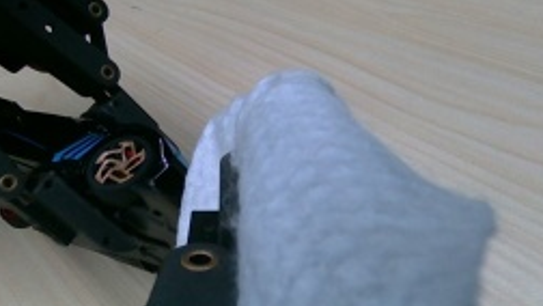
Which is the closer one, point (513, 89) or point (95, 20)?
point (95, 20)

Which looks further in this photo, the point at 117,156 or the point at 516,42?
the point at 516,42

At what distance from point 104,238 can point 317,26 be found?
0.192 meters

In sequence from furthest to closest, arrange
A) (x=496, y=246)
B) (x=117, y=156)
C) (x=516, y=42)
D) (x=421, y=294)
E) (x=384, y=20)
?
(x=384, y=20), (x=516, y=42), (x=496, y=246), (x=117, y=156), (x=421, y=294)

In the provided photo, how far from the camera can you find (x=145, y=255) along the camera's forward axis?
0.165 meters

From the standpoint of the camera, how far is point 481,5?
282 mm

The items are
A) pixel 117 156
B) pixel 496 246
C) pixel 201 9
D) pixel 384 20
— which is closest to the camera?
pixel 117 156

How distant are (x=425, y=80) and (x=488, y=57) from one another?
0.036m

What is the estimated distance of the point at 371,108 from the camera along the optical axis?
23.4cm

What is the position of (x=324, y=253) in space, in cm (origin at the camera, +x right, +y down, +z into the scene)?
(0.7, 1.4, 6.9)

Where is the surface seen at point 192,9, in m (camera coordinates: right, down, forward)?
(-0.056, -0.101, 0.324)

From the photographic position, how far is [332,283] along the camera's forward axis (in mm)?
65

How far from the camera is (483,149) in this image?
20.9 cm

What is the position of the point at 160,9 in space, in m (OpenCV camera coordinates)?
(-0.080, -0.104, 0.331)

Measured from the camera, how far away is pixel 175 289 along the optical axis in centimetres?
6.6

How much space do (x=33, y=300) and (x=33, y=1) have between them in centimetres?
11.9

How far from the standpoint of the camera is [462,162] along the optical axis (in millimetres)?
206

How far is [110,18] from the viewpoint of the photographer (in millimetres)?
333

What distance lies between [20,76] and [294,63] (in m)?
0.184

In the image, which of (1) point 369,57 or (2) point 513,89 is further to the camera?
(1) point 369,57

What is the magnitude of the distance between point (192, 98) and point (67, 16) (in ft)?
0.351

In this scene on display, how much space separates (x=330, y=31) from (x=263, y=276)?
0.237 metres

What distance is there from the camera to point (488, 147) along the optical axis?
209mm
